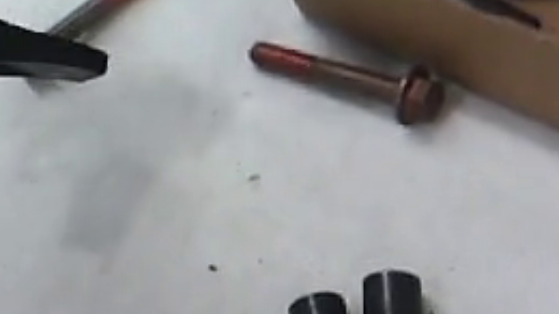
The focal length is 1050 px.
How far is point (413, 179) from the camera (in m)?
0.343
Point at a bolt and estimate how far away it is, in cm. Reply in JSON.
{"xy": [413, 95], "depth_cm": 34.6}
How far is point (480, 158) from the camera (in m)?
0.339
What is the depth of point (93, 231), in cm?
37.4
